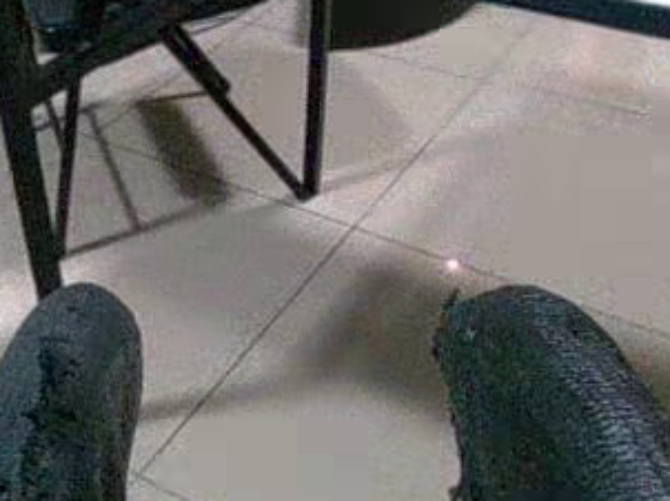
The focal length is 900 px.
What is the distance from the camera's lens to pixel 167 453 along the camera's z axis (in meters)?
1.009

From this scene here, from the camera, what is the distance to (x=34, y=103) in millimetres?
769

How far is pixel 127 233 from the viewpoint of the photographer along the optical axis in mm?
1291

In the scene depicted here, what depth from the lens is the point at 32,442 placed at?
7.2 cm

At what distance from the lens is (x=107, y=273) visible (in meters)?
1.227

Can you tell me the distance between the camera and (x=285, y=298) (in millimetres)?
1198
